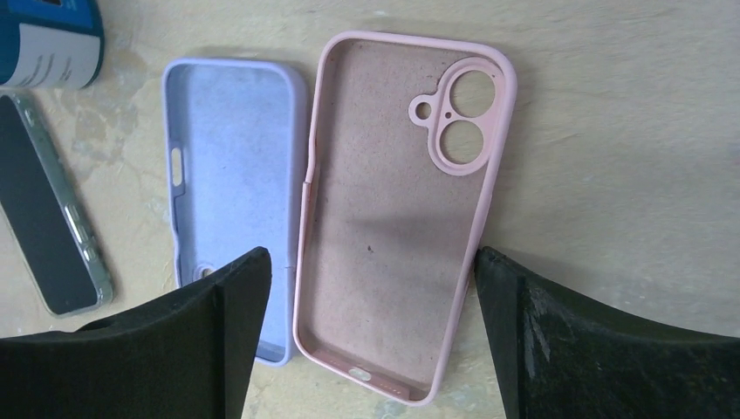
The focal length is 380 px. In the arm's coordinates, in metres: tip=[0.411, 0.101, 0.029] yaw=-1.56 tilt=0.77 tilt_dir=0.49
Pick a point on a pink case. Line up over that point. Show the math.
Pink case: pixel (393, 205)
Going straight down, the gripper lands at: (391, 241)
Offset right in the image: about 0.001 m
Offset up in the image: about 0.016 m
Image right, in the arm's axes = (cos(yaw), sin(yaw)) = (cos(-1.56), sin(-1.56)) = (0.011, -1.000)
Image up, in the arm's axes = (-sin(yaw), cos(yaw)) = (1.000, 0.011)
Move = offset right * image right + offset up * image up = 0.001 * (0.011, -1.000) + 0.016 * (1.000, 0.011) = (0.016, -0.001) m
Target = tip + move = (0.411, 0.101) + (0.016, -0.001) = (0.427, 0.100) m
Length of the move = sqrt(0.016^2 + (-0.001)^2) = 0.016 m
Lined up to begin with (within 0.02 m)? 0.016 < 0.02, so yes
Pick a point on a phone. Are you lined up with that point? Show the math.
Phone: pixel (44, 211)
Going straight down, the gripper lands at: (391, 241)
Offset right in the image: about -0.241 m
Offset up in the image: about -0.005 m, after correcting for the viewing angle (in raw pixels, the point is above the landing spot)
Image right, in the arm's axes = (cos(yaw), sin(yaw)) = (cos(-1.56), sin(-1.56)) = (0.011, -1.000)
Image up, in the arm's axes = (-sin(yaw), cos(yaw)) = (1.000, 0.011)
Move = offset right * image right + offset up * image up = -0.241 * (0.011, -1.000) + (-0.005) * (1.000, 0.011) = (-0.008, 0.241) m
Target = tip + move = (0.411, 0.101) + (-0.008, 0.241) = (0.403, 0.342) m
Length of the move = sqrt((-0.008)^2 + 0.241^2) = 0.241 m
Lined up (within 0.02 m)? 0.241 >= 0.02, so no
